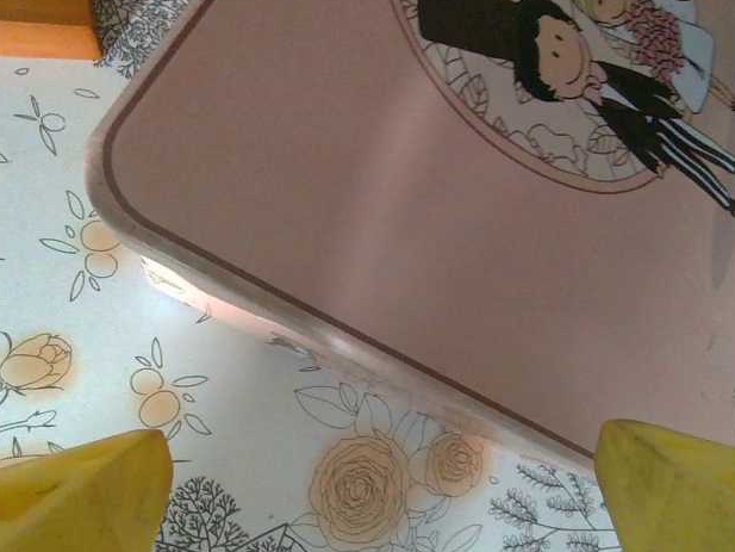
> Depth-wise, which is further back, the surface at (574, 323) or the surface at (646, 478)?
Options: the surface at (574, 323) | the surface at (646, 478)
the surface at (574, 323)
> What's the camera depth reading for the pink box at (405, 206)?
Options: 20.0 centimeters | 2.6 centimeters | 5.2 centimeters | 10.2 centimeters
10.2 centimeters
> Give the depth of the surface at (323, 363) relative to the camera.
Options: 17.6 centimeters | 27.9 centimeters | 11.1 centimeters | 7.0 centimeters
17.6 centimeters
